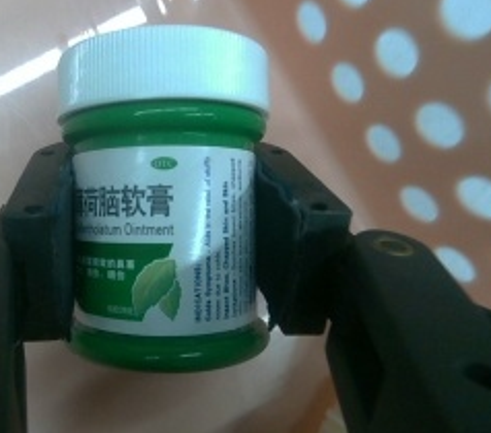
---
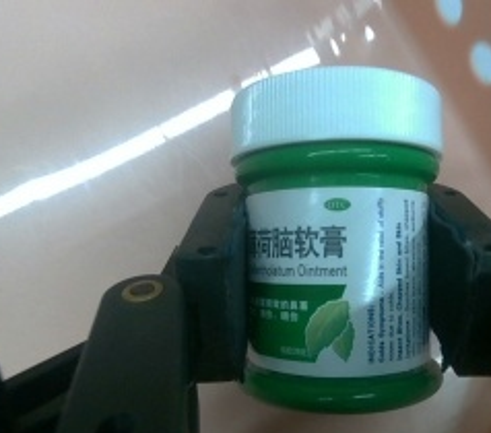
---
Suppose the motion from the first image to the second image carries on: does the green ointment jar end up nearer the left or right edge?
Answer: right
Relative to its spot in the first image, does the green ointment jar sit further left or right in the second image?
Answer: right
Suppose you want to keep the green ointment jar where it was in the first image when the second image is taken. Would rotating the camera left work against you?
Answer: yes
